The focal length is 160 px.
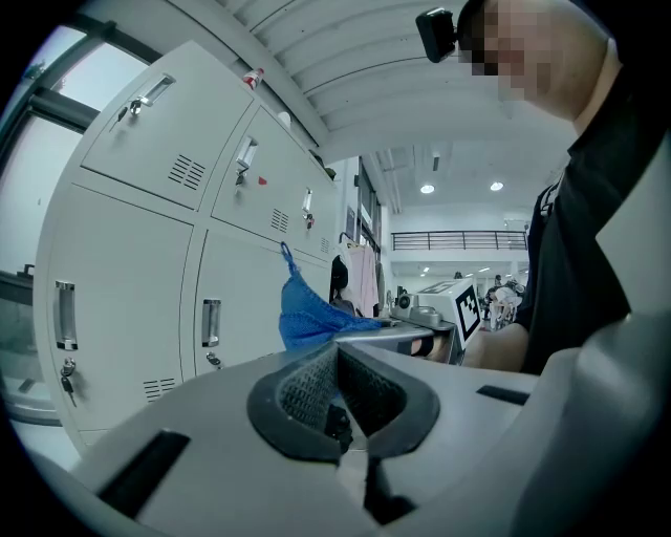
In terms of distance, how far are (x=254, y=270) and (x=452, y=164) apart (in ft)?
18.043

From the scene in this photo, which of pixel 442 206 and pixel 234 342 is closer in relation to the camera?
pixel 234 342

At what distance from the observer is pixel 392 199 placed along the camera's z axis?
4.847 meters

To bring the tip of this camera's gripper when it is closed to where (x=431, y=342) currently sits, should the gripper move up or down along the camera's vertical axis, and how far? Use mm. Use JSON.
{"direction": "down", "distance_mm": 23}

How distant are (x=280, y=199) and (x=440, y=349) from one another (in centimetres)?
54.1

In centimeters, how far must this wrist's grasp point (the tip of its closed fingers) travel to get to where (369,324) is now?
5.5

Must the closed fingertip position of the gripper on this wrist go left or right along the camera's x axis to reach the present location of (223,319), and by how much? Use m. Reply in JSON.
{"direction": "left", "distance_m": 0.264}

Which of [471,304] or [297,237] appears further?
[297,237]

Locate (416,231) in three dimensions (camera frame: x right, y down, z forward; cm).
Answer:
(276.9, -124.2, 503.0)

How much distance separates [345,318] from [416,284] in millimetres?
6156

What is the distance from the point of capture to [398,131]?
1.159 meters

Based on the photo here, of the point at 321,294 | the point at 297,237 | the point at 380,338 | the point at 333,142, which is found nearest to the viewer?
the point at 380,338

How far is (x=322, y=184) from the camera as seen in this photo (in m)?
0.712

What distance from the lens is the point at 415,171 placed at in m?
4.020

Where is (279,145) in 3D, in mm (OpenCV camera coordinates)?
(-194, -418, 446)

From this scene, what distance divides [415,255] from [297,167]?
17.457ft

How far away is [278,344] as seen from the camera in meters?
0.459

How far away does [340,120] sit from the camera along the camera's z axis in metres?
1.278

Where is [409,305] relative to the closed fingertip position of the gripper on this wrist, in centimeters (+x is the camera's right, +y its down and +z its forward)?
(8.8, -0.3, 8.3)

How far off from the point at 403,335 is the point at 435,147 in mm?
5029

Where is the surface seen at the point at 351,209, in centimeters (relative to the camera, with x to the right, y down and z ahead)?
(22.3, -83.0, 217.4)

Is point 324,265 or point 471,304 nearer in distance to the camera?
point 471,304

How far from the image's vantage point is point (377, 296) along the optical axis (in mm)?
1493

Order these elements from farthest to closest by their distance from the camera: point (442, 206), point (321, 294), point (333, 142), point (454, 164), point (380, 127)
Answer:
point (442, 206)
point (454, 164)
point (333, 142)
point (380, 127)
point (321, 294)

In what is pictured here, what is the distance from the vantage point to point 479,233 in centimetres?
459.8

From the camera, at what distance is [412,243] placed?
504.9cm

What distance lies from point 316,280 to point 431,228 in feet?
18.541
